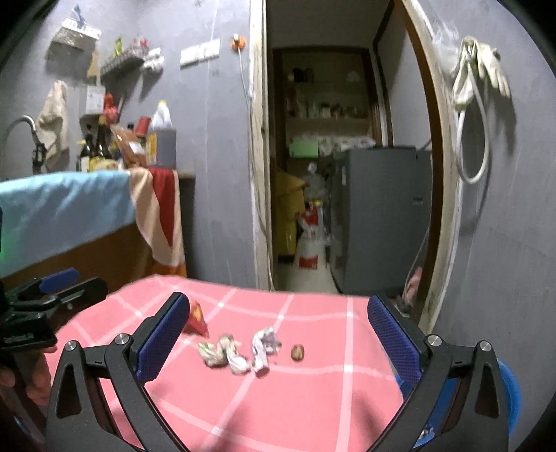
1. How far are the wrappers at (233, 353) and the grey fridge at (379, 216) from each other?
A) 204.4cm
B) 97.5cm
B
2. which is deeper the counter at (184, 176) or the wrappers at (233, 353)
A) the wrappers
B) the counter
B
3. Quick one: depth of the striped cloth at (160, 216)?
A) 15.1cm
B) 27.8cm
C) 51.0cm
C
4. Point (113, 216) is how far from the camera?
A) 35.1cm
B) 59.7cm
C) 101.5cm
A
